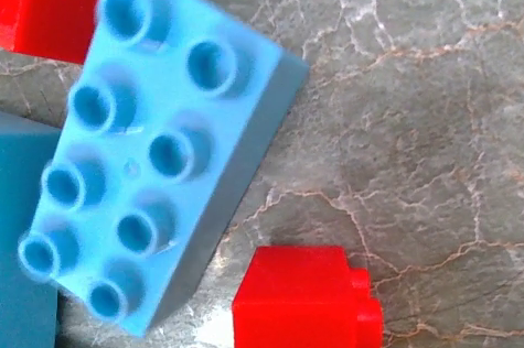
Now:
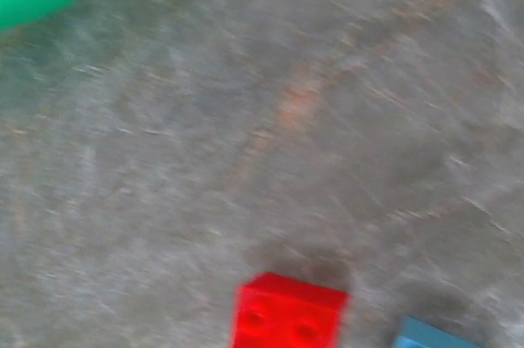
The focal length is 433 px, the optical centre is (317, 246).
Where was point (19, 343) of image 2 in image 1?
out of view
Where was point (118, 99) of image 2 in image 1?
out of view
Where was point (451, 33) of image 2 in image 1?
out of view
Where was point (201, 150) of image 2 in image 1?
out of view
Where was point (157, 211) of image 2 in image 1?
out of view
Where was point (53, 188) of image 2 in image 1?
out of view
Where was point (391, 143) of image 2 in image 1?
out of view
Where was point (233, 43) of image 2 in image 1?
out of view
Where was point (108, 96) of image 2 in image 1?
out of view
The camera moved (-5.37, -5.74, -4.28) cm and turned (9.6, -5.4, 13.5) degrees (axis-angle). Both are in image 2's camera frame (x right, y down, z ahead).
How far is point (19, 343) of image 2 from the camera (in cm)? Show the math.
Match in image 1: out of view, so can't triangulate
Depth: about 18.4 cm
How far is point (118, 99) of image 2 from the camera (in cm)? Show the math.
Match in image 1: out of view, so can't triangulate
Depth: about 15.2 cm
